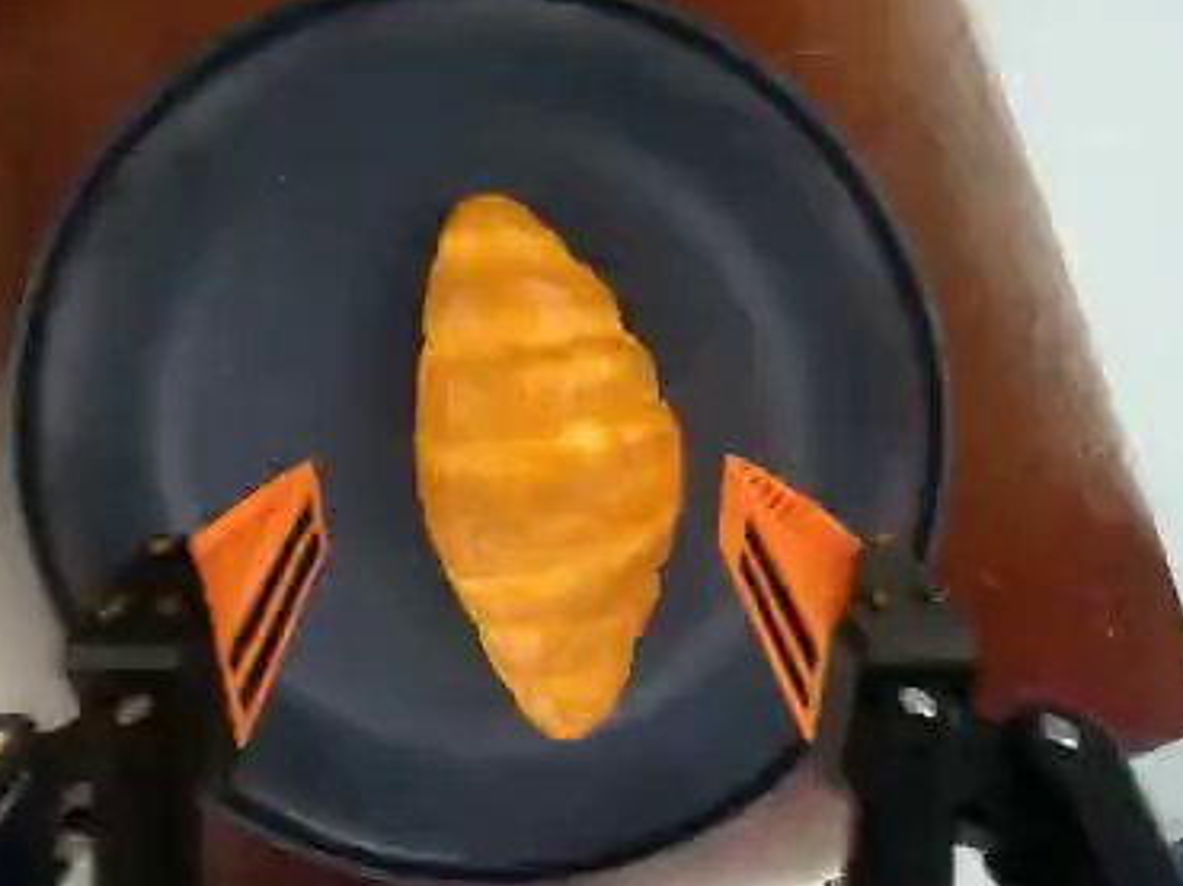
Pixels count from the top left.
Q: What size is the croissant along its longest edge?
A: Roughly 13.4cm.
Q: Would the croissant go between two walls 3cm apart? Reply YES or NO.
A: NO.
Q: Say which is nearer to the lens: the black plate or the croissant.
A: The croissant.
